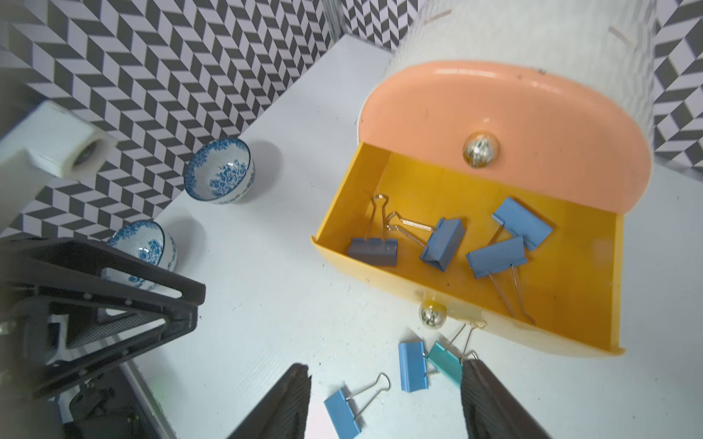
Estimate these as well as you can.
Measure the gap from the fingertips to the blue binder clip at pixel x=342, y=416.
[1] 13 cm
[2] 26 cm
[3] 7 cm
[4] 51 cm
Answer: [2] 26 cm
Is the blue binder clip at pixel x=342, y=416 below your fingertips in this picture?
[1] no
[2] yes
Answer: [2] yes
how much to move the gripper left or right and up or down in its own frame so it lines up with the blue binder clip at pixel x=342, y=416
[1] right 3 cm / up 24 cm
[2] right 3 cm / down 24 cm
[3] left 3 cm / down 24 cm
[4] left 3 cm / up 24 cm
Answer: [3] left 3 cm / down 24 cm
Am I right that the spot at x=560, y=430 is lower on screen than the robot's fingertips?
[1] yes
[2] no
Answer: [1] yes
